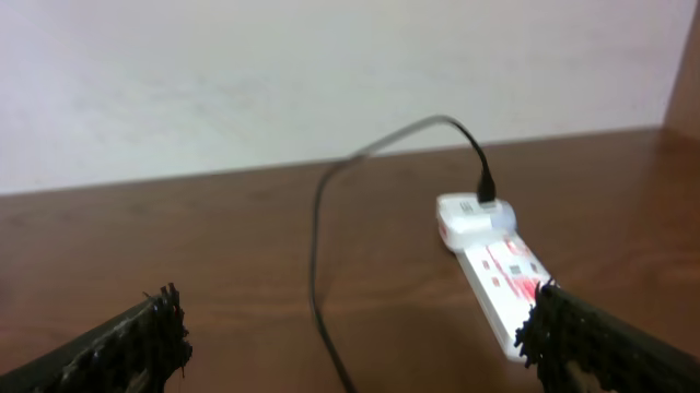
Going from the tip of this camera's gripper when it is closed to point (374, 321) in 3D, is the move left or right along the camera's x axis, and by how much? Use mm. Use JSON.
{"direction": "right", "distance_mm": 24}

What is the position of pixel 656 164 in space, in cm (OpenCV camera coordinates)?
(44.4, -4.4, 50.3)

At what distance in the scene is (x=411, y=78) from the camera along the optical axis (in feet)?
1.877

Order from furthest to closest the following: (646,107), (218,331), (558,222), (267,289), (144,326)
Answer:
(646,107) → (558,222) → (267,289) → (218,331) → (144,326)

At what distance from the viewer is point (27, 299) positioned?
0.383 metres

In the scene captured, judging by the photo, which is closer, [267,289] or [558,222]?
[267,289]

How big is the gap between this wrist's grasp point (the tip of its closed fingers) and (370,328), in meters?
0.224

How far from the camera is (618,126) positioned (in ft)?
2.044

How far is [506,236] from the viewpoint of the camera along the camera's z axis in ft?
1.126

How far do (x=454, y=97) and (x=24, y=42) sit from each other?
666mm

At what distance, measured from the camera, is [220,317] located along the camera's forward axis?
33.1 centimetres

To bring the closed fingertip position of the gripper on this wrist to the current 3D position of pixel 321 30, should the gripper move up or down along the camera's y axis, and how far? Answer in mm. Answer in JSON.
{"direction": "up", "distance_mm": 284}

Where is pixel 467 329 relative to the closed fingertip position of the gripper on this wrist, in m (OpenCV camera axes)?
(0.100, 0.076, 0.197)

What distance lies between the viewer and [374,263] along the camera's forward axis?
14.74 inches

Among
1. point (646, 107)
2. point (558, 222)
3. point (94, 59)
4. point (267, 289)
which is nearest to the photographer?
point (267, 289)

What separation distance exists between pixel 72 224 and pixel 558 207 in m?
0.674

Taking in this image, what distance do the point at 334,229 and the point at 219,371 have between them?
204 millimetres

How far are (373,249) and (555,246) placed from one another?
192 mm

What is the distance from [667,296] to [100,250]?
612mm

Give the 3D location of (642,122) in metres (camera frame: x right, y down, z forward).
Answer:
(0.522, -0.128, 0.621)

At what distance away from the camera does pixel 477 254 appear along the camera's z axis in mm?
333

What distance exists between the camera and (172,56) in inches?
21.35

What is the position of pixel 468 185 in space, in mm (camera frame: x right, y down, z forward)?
(170, -14, 496)

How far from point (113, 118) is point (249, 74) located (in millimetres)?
244

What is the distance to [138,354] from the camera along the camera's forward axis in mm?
78

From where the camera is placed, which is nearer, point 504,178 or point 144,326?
point 144,326

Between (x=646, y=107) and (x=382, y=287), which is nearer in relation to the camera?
(x=382, y=287)
